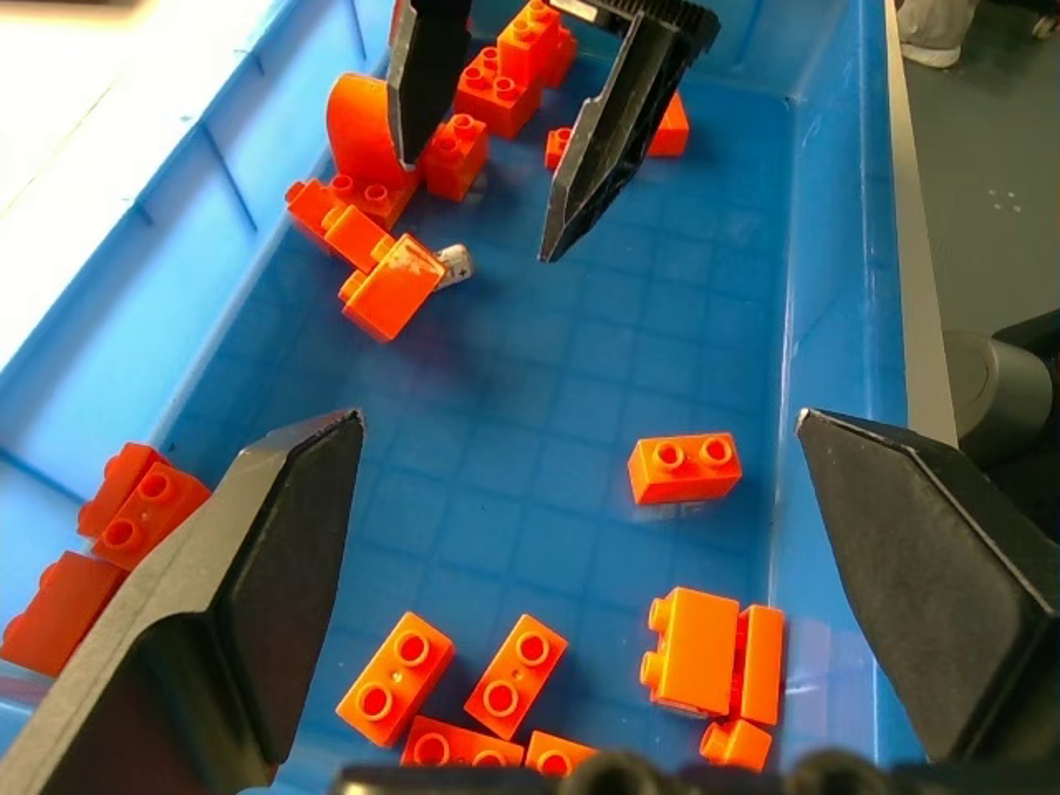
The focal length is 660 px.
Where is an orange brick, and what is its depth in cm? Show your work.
Pixel: (520, 669)
Opposite edges: (485, 725), (546, 628)
Size in the image = sqrt((546 - 485)^2 + (725 - 628)^2) = 115 px
True size ≈ 2.8 cm
Distance = focal length * true size / size in the image = 660 * 2.8 / 115 = 16.1 cm
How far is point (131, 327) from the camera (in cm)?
19.2
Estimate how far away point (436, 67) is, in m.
0.212
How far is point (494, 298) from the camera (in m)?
0.245
